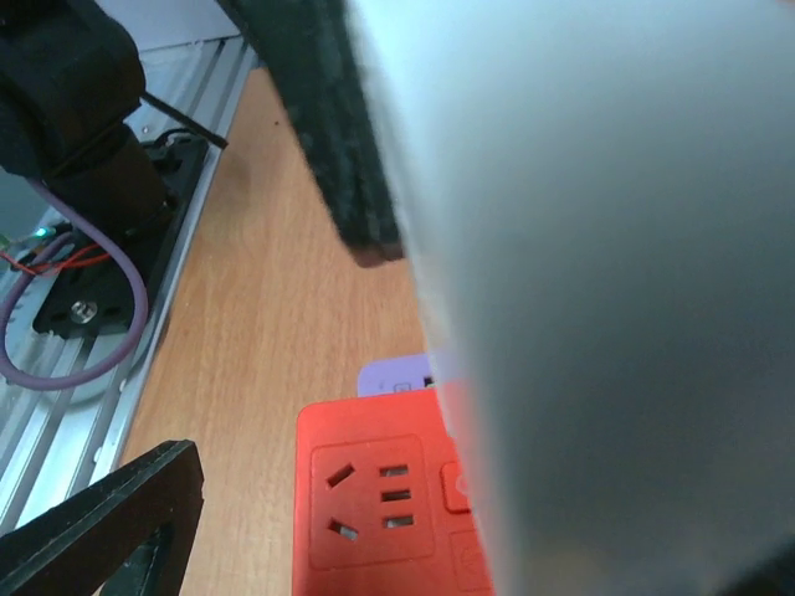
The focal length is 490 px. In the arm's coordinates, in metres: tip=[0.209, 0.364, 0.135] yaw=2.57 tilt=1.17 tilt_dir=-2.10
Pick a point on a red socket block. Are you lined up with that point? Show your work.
Red socket block: at (373, 497)
Where the gripper would land if lowered straight down: (397, 467)
Offset right in the picture ≈ -0.010 m
Offset up in the picture ≈ 0.007 m (measured in the arm's xy plane; from this camera angle, the point appears below the landing spot)
Picture right, in the arm's axes = (cos(yaw), sin(yaw)) = (cos(2.57), sin(2.57)) = (-0.841, 0.541)
Picture up, in the arm's axes = (-sin(yaw), cos(yaw)) = (-0.541, -0.841)
Move = offset right × picture right + offset up × picture up = -0.010 × (-0.841, 0.541) + 0.007 × (-0.541, -0.841) = (0.005, -0.011) m
Target = tip + move = (0.209, 0.364) + (0.005, -0.011) = (0.214, 0.353) m
Length of the move = √(0.005² + (-0.011)²) = 0.012 m
Lined up (within 0.02 m)? 0.012 < 0.02, so yes
